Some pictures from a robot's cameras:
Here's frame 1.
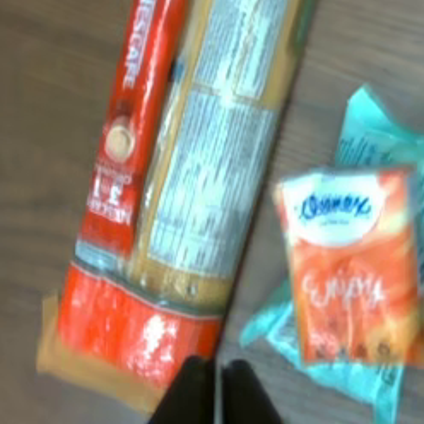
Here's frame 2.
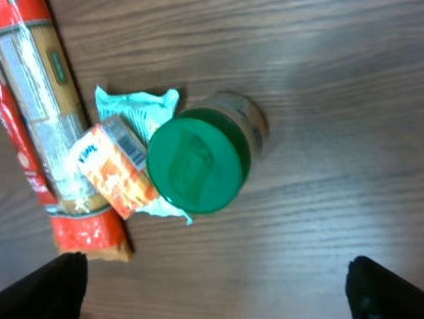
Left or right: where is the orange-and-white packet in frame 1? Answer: Right
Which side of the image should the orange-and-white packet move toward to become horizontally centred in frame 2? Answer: Right
